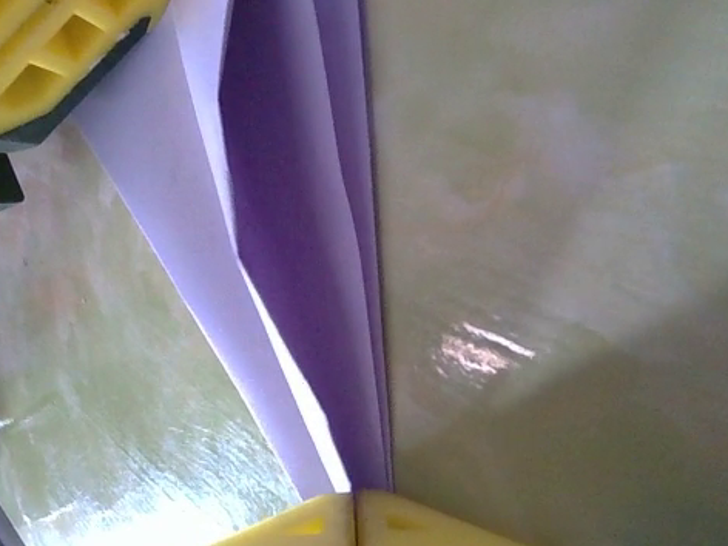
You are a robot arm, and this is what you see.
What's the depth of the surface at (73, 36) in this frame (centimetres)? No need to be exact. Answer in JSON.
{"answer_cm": 10}
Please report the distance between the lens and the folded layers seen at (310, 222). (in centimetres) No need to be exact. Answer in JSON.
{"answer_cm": 9}
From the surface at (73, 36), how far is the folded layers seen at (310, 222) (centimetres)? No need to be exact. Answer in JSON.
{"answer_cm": 5}
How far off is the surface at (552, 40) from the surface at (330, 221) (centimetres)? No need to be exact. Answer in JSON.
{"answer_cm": 4}
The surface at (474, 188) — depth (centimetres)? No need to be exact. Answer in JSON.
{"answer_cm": 7}
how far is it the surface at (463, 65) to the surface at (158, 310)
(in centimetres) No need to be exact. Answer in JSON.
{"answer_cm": 9}
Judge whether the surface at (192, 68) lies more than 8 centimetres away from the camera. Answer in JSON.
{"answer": true}
